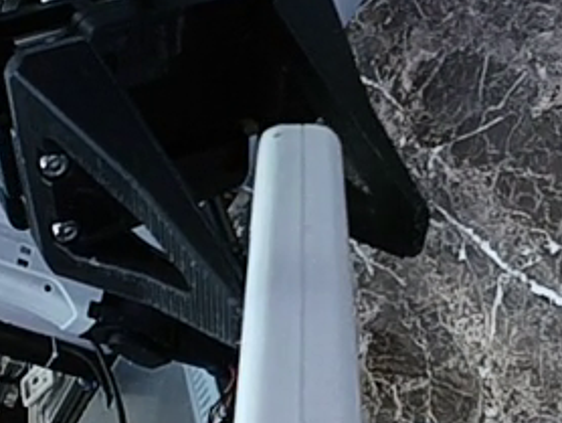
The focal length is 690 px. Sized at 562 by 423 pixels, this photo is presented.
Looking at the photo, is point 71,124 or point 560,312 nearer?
point 71,124

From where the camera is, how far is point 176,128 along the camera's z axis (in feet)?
0.653

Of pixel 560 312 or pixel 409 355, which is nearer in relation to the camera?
pixel 560 312

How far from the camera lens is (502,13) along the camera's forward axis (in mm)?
473

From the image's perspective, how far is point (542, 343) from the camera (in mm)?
358

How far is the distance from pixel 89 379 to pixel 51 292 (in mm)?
387

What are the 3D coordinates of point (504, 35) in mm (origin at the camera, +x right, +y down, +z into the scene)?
(159, -123, 462)

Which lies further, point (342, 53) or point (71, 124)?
point (342, 53)

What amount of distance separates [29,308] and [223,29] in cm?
38.3

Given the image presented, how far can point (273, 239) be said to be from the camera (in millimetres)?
110

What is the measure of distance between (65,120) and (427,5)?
1.537 feet

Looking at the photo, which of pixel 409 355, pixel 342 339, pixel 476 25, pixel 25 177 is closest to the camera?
pixel 342 339

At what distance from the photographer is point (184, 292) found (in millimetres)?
150

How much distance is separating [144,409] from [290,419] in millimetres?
699

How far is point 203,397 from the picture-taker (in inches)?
25.11

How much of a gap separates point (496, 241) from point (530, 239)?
1.07 inches

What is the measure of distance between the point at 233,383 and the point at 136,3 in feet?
1.473

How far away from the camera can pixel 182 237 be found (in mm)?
137

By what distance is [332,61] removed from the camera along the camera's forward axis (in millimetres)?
173

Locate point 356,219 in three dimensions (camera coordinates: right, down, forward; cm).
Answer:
(1.9, 0.2, 17.0)

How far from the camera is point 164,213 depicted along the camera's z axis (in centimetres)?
13.9

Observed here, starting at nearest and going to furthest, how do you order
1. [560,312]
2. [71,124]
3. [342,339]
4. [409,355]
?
[342,339] < [71,124] < [560,312] < [409,355]

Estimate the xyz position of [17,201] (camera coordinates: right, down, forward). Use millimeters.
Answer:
(-77, -2, 192)
